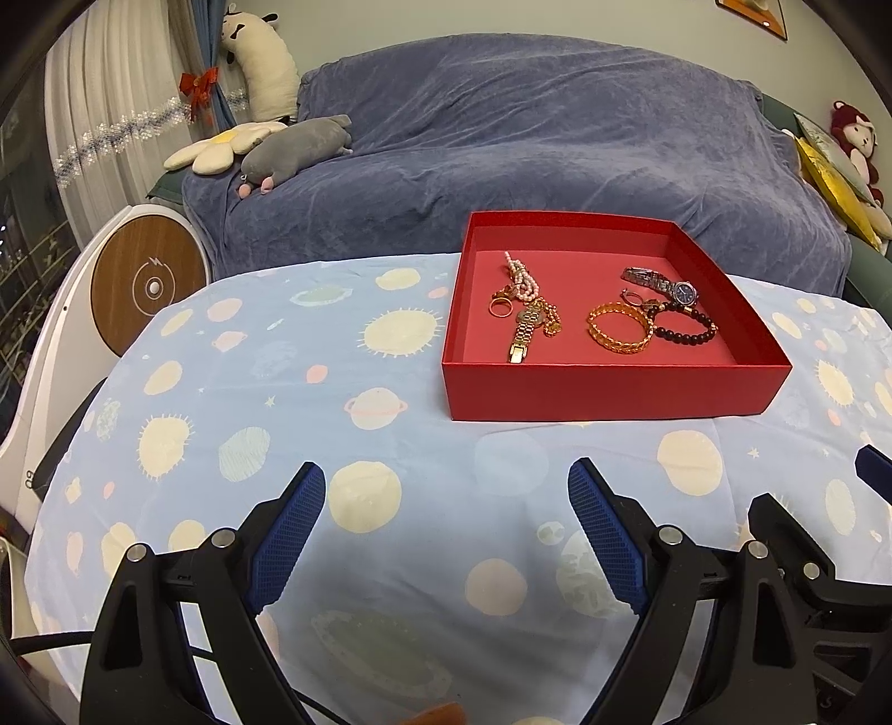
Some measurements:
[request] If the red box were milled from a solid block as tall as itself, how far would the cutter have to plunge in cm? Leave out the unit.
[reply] 5
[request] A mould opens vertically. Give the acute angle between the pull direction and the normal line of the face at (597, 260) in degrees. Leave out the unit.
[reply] 4
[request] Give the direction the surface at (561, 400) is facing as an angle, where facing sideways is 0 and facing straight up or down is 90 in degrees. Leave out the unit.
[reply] 0
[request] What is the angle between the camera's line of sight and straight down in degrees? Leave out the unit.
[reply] 47
